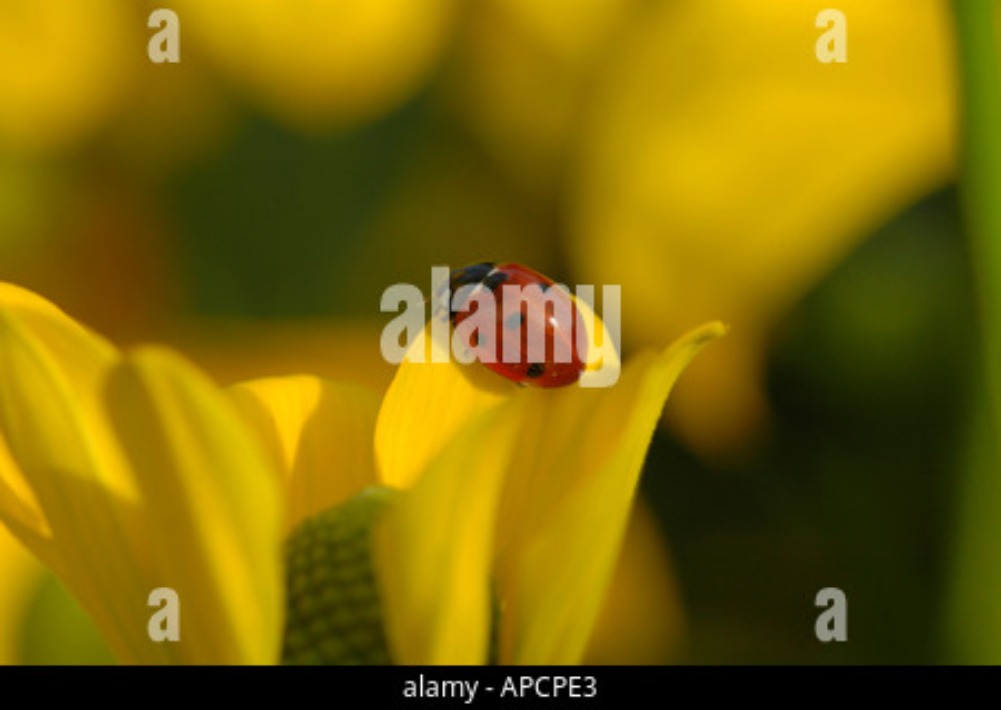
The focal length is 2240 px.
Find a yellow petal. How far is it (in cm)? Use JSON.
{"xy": [575, 501], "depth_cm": 8.5}
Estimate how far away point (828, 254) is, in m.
0.125
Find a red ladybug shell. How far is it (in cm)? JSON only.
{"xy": [523, 326], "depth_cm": 11.8}
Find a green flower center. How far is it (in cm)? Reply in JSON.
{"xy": [337, 586], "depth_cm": 9.4}
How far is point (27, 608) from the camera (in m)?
0.116
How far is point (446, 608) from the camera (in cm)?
8.4
